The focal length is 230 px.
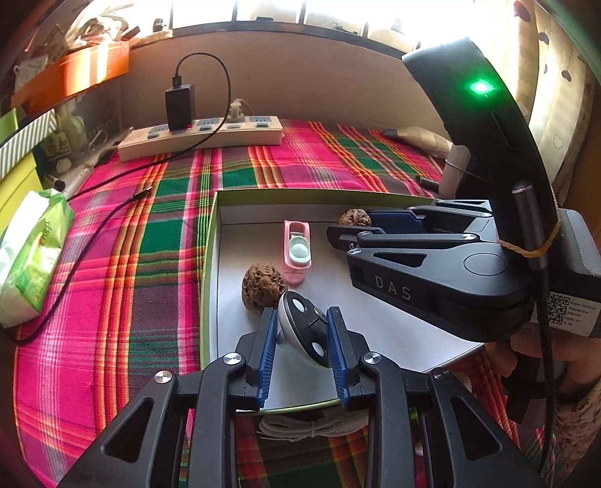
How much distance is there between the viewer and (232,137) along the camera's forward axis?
11.02 inches

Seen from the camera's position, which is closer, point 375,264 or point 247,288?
point 375,264

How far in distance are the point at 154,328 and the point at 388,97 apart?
585 mm

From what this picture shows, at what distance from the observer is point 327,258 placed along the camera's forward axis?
6.91 inches

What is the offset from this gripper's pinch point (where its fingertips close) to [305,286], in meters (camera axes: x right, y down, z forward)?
(0.004, -0.014, 0.026)

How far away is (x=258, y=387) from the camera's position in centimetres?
6.8

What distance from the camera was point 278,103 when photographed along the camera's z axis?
40.7 centimetres

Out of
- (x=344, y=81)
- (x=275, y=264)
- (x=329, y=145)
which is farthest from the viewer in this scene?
(x=344, y=81)

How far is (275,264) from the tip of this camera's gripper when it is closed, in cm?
4.8

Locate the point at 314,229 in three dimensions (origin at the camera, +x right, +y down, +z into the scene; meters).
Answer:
(0.012, -0.022, 0.192)

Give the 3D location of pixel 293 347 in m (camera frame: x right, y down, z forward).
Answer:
(-0.003, 0.043, 0.103)

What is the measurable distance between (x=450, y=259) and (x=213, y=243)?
0.13 metres

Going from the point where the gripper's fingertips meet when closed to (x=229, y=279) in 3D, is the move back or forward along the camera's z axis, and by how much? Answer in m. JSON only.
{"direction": "forward", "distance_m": 0.020}

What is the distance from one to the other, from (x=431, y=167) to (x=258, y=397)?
0.46 m

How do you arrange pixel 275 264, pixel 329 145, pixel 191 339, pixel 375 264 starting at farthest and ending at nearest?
pixel 329 145 → pixel 275 264 → pixel 191 339 → pixel 375 264

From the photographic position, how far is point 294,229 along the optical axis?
0.17 m

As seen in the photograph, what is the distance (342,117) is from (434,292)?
502 millimetres

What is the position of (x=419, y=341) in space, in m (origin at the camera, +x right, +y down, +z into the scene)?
(0.084, 0.060, 0.140)

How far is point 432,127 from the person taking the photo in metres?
0.47

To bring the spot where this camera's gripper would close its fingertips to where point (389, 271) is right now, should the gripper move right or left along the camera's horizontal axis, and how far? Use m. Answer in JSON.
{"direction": "right", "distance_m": 0.035}

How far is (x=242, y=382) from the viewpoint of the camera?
2.75 inches

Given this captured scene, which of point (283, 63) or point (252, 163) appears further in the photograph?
point (283, 63)

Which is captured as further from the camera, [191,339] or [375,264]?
[191,339]

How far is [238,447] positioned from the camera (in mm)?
86

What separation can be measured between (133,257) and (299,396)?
15.6cm

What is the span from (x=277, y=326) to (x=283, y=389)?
37mm

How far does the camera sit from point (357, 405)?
63 millimetres
